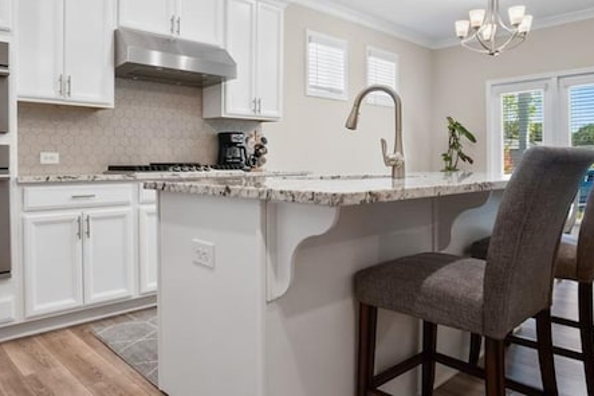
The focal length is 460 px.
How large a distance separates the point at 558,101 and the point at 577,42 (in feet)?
2.33

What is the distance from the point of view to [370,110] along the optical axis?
5.86m

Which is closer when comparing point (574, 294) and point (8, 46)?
point (8, 46)

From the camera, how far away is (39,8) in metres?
2.73

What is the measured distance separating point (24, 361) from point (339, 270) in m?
1.80

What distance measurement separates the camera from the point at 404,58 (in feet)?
20.6

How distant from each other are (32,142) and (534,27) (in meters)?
5.82

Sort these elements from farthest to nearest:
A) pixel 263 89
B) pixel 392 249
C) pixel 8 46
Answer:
1. pixel 263 89
2. pixel 8 46
3. pixel 392 249

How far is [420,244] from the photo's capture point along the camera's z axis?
197 centimetres

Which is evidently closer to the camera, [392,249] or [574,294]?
[392,249]

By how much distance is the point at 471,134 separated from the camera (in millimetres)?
6418

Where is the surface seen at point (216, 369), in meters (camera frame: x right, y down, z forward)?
(-0.27, 0.56, 1.52)

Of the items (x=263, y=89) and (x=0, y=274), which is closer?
(x=0, y=274)

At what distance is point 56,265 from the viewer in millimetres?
2720

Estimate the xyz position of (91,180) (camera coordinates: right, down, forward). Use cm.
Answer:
(-130, -11, 282)

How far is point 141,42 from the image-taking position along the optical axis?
10.1 feet

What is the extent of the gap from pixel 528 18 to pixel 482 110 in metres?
2.70

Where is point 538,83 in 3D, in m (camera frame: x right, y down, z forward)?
(3.02, -1.44, 5.91)

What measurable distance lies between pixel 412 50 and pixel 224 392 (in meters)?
5.92

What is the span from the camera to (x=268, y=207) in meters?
1.31

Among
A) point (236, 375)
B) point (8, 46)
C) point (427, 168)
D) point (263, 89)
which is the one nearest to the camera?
point (236, 375)

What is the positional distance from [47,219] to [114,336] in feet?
2.61

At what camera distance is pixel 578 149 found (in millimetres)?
1295
